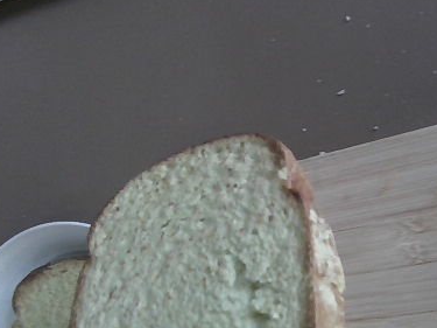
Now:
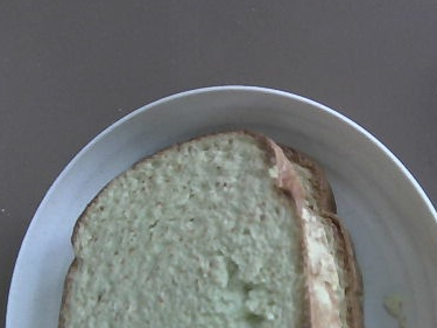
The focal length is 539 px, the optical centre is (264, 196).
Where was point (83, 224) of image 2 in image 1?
moved
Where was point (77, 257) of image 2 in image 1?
moved
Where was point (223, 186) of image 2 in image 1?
moved
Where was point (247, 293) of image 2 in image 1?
moved
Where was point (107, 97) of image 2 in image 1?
[14, 204]
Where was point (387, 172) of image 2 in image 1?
hidden
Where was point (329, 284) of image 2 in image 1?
moved
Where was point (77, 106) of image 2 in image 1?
out of view
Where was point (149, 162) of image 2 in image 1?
moved
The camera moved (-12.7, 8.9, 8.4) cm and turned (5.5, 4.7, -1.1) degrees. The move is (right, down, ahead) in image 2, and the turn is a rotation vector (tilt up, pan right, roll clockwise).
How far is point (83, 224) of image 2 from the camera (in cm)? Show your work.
Same point in image 1: it moved, so can't triangulate
Estimated depth ≈ 22.5 cm
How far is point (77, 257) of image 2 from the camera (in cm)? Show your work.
Same point in image 1: it moved, so can't triangulate
Estimated depth ≈ 22.1 cm
